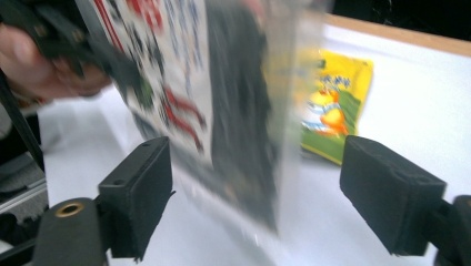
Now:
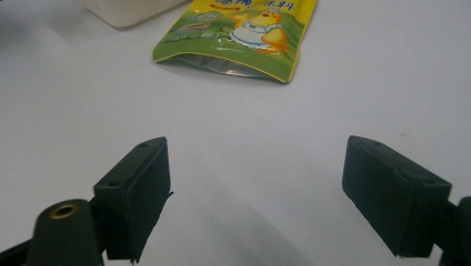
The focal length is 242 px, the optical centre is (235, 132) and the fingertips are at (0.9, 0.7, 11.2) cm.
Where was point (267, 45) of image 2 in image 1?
[325, 126]
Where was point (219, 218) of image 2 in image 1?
out of view
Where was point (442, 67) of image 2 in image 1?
out of view
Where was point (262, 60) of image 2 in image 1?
[322, 142]
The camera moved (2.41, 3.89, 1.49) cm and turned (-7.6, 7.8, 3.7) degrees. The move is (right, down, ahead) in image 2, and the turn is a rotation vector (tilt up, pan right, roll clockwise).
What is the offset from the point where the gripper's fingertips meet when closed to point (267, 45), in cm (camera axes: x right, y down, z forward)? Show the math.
Match in image 1: (325, 126)
Lens distortion: small
Corrected for the turn = (325, 126) rotated by (7.6, -7.8, -3.7) degrees = (288, 90)
Shift in y = 90 − 45 = 45 px
Pixels from centre = 90 − 132 = -42 px
Depth = (focal length × move down − pixels from centre × move ahead) / shift = (242 × 3.89 − (-42) × 1.49) / 45 = (941.38 − (-62.58)) / 45 = 1003.96 / 45 = 22.3 cm
Right of the camera = (x − centre x) × depth / focal length = (267 − 235) × 22.3 / 242 = 2.9 cm
Down from the camera = (y − centre y) × depth / focal length = (45 − 132) × 22.3 / 242 = -8.0 cm
From the fingertips = (right, down, depth) − fingertips = (2.9, -8.0, 22.3) − (0.9, 0.7, 11.2) = (2.0, -8.7, 11.1) cm
If I closed now, would that point be between the fingertips? no
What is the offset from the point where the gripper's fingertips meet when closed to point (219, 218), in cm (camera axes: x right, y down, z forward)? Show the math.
Match in image 1: out of view, so can't triangulate
Depth ≈ 14.7 cm
Right of the camera = (x − centre x) × depth / focal length = (219 − 235) × 14.7 / 242 = -1.0 cm
Down from the camera = (y − centre y) × depth / focal length = (218 − 132) × 14.7 / 242 = 5.2 cm
From the fingertips = (right, down, depth) − fingertips = (-1.0, 5.2, 14.7) − (0.9, 0.7, 11.2) = (-1.9, 4.5, 3.5) cm
If I closed now, would that point be between the fingertips? no
